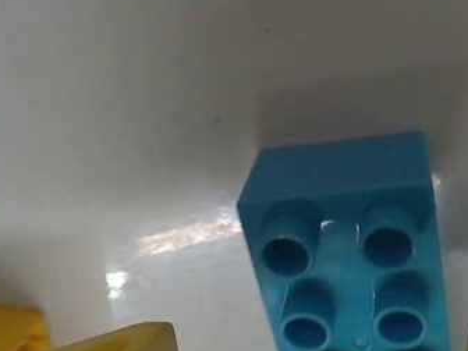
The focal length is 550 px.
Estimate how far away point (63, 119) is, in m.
0.106
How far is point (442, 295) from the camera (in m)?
0.091
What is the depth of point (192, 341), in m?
0.129
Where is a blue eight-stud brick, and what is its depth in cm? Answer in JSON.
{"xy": [346, 199], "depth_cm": 8.5}
